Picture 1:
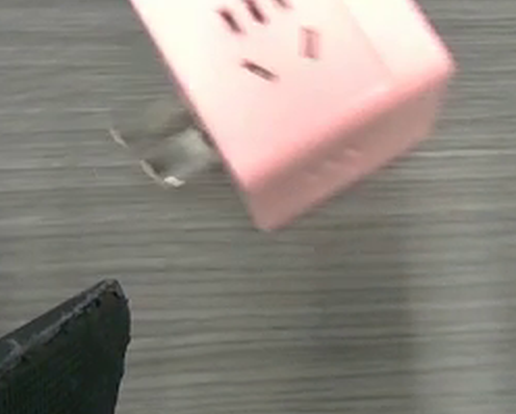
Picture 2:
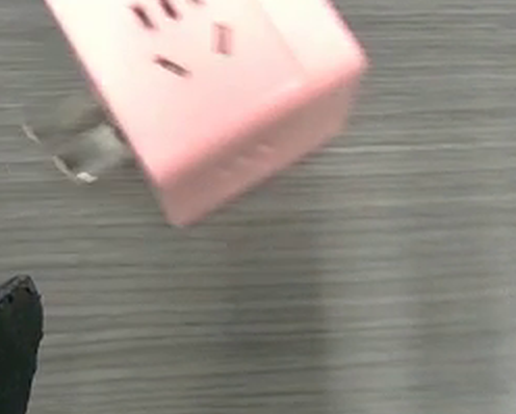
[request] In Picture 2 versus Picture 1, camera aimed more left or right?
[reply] right
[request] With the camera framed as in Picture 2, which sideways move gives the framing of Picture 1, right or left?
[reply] left
